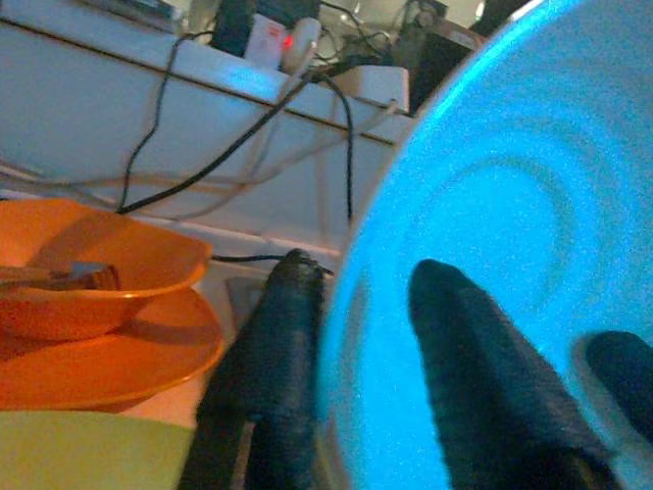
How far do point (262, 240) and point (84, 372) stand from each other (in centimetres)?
30.3

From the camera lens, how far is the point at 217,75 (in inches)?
17.43

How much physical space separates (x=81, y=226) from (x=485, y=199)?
14.03 inches

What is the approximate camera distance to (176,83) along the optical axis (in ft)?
1.443

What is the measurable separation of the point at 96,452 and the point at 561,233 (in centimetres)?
22.0

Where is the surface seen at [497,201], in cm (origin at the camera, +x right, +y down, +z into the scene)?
(5.0, -1.3, 12.2)

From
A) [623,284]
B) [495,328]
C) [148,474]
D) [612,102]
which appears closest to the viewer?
[495,328]

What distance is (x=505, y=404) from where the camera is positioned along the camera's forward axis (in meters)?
0.060

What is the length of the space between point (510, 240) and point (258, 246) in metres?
0.432

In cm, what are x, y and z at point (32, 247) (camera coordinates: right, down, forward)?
(-24.0, 0.1, 33.2)

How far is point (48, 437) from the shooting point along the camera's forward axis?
19.3 cm

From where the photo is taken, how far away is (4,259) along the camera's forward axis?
314 mm

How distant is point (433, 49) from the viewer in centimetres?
62.5

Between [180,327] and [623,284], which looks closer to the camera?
[623,284]

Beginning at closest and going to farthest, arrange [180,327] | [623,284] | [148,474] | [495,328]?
[495,328] < [623,284] < [148,474] < [180,327]

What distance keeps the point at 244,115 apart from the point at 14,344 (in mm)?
317

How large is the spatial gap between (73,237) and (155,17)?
21.8 cm

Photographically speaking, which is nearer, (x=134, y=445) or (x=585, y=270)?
(x=585, y=270)

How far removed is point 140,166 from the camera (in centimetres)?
45.4

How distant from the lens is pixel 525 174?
4.81 inches

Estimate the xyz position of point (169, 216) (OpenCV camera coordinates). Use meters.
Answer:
(-0.190, -0.035, 0.492)

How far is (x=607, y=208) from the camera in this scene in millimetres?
131

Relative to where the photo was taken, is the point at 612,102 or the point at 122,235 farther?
the point at 122,235
